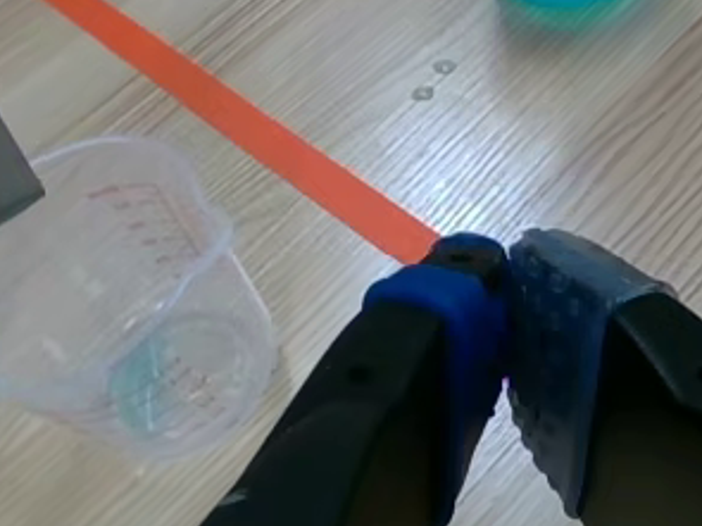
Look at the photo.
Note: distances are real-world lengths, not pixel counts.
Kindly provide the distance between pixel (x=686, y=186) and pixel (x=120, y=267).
~0.220 m
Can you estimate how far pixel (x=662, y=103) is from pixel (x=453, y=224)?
~0.104 m
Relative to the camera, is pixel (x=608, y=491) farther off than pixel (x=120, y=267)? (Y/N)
N
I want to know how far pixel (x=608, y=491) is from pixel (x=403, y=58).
~0.364 m
